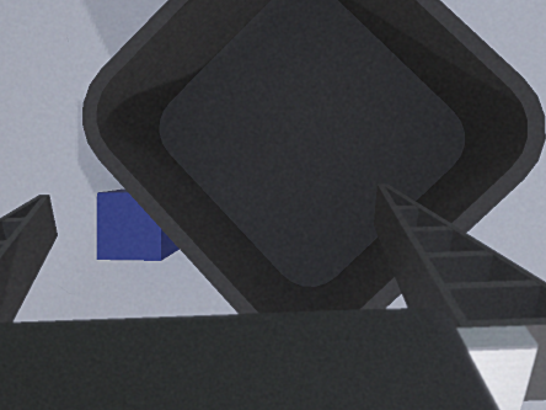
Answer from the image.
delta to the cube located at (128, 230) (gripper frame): Left: 4.5 cm / down: 4.8 cm / forward: 6.2 cm
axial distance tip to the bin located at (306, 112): 10.0 cm
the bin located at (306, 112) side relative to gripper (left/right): Right
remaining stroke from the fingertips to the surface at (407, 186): 7.7 cm
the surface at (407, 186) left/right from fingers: Right: 9.2 cm
